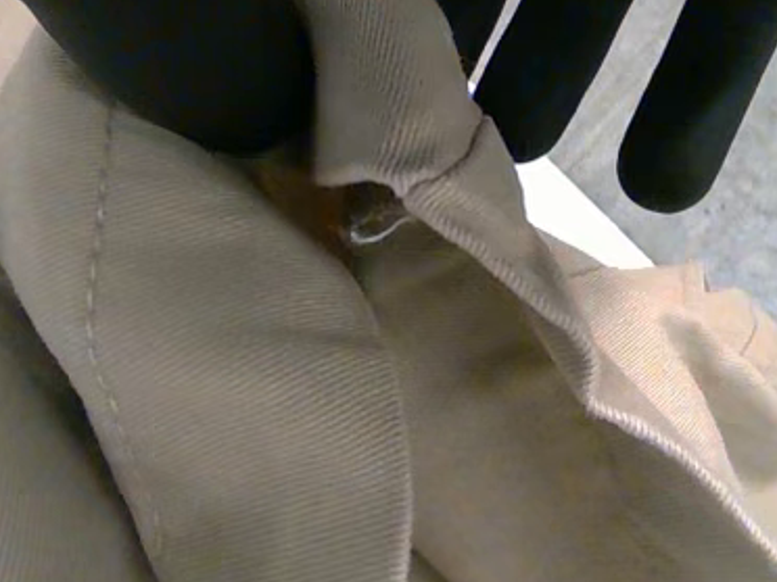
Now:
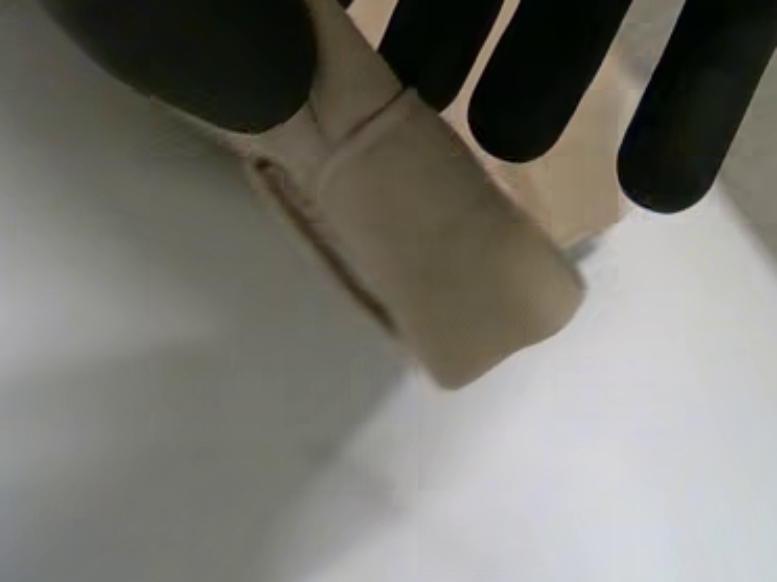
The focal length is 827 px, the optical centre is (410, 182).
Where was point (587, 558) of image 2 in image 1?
out of view
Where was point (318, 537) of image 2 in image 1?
out of view
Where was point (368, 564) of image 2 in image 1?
out of view
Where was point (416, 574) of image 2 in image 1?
out of view
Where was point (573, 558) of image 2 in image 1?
out of view
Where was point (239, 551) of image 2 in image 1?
out of view
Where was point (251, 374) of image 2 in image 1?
out of view
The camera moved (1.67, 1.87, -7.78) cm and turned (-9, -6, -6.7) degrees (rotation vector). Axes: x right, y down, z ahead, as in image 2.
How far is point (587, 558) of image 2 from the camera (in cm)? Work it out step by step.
Match in image 1: out of view, so can't triangulate
Depth ≈ 29.7 cm
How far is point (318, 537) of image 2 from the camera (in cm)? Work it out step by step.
Match in image 1: out of view, so can't triangulate
Depth ≈ 23.4 cm
